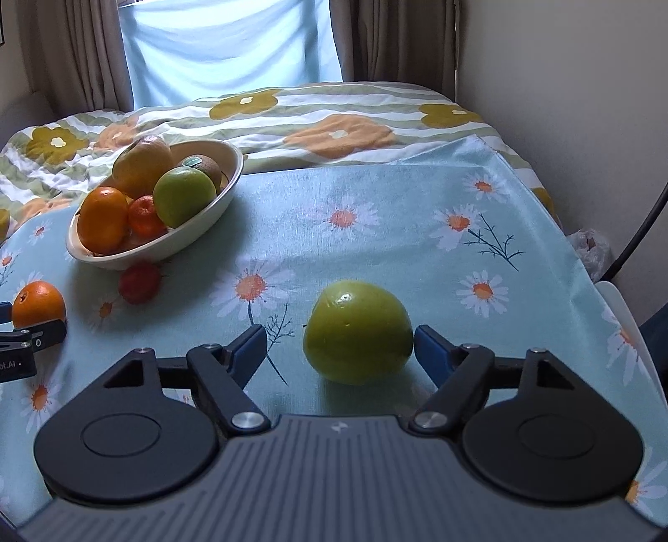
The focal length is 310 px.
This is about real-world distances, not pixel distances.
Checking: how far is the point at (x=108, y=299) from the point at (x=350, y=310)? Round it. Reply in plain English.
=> Between the point at (x=108, y=299) and the point at (x=350, y=310), the distance is 22 cm.
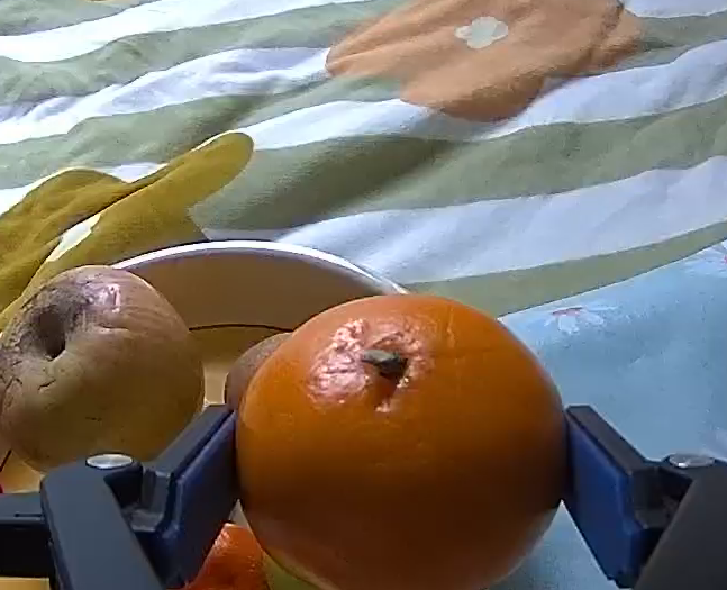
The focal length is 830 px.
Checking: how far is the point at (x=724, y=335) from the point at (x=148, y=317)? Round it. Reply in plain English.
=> Between the point at (x=724, y=335) and the point at (x=148, y=317), the distance is 20 cm.
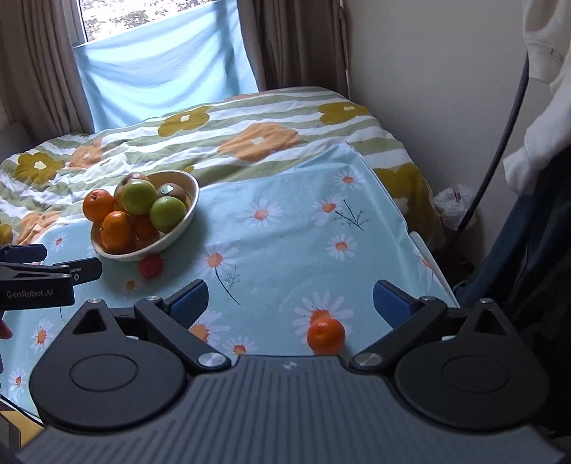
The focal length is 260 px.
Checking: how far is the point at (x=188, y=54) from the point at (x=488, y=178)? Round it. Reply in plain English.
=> Between the point at (x=188, y=54) and the point at (x=488, y=178), the distance is 163 cm.
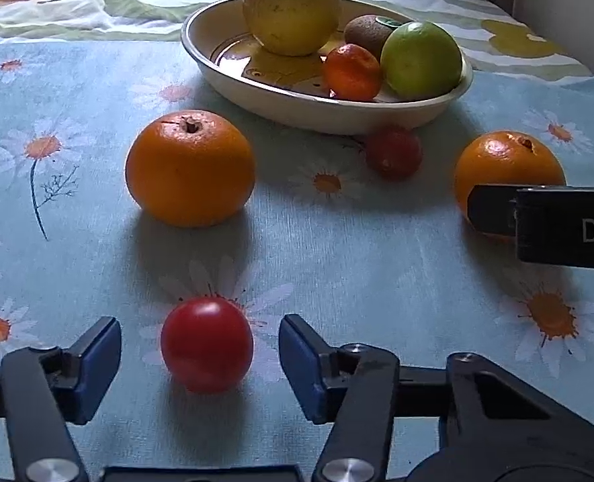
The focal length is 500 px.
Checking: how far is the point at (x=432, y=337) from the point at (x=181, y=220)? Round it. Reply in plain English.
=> Between the point at (x=432, y=337) and the point at (x=181, y=220), the distance is 12 cm.
